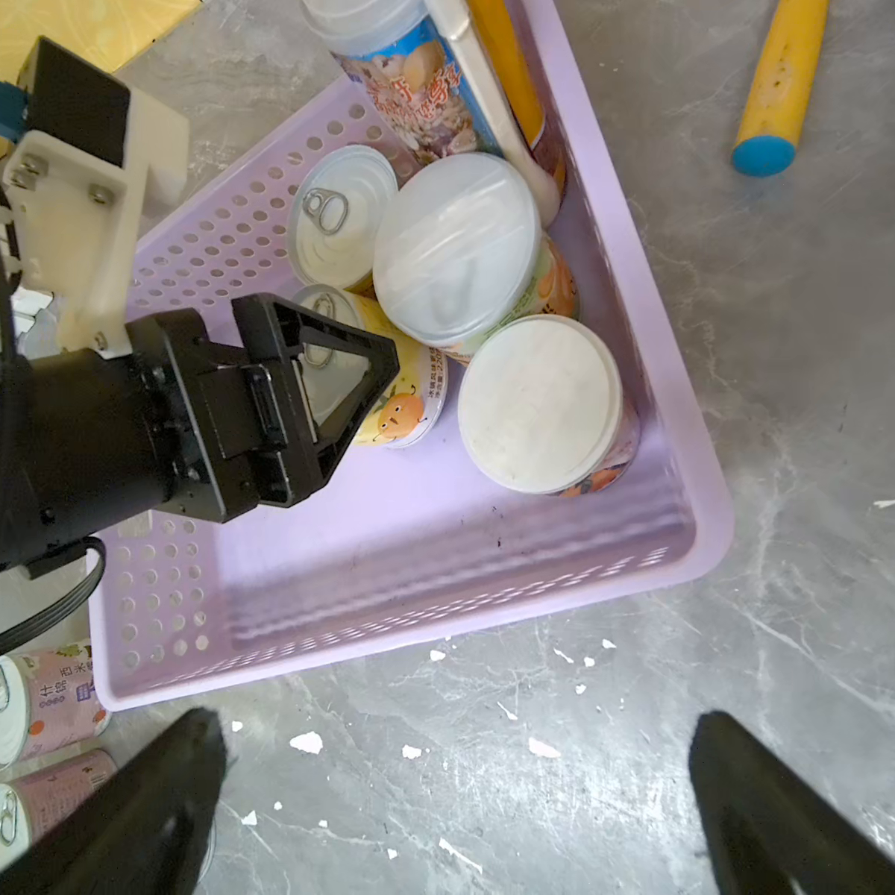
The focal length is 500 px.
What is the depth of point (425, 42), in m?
0.174
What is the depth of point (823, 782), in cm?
20.7
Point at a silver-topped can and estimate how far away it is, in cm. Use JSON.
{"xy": [339, 215], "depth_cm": 27.7}
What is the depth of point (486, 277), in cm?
20.3
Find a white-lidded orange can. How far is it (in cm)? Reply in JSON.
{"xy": [457, 246], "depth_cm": 21.0}
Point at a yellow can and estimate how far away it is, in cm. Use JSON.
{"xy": [403, 412], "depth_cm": 26.6}
